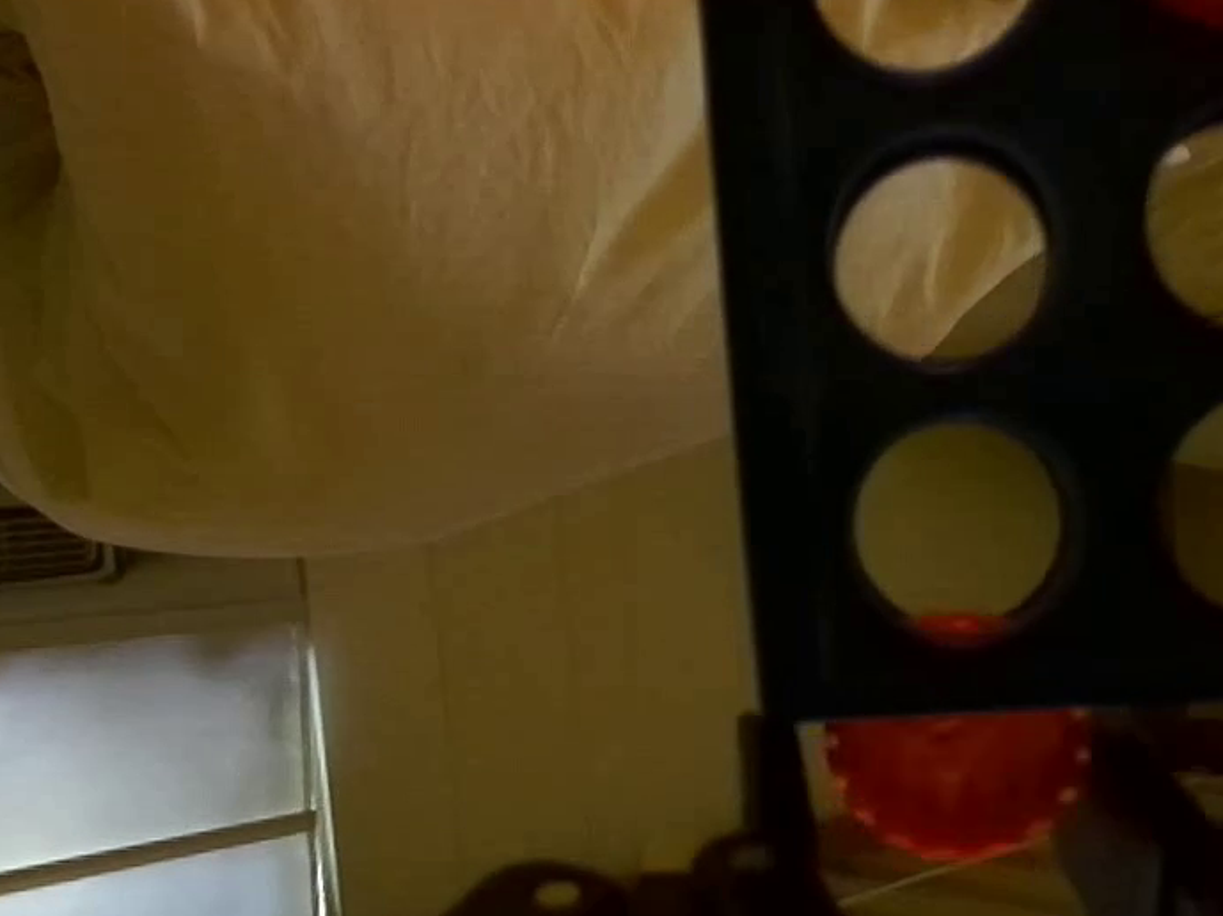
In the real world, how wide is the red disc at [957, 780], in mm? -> About 17mm.
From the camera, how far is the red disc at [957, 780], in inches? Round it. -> About 6in.
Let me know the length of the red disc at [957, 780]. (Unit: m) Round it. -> About 0.03m.
